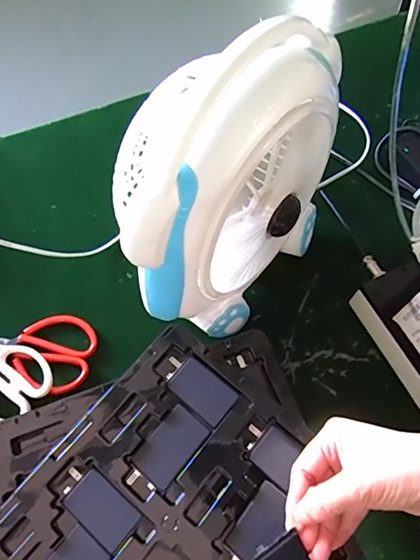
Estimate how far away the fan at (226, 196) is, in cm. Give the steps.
Edges: (286, 16), (211, 337)
True span ≈ 30.6 cm
Span in pixels = √((286 − 211)² + (337 − 16)²) = 330 px
Focal length ≈ 440 px
Distance = focal length × true span / span in pixels = 440 × 30.6 / 330 = 40.8 cm
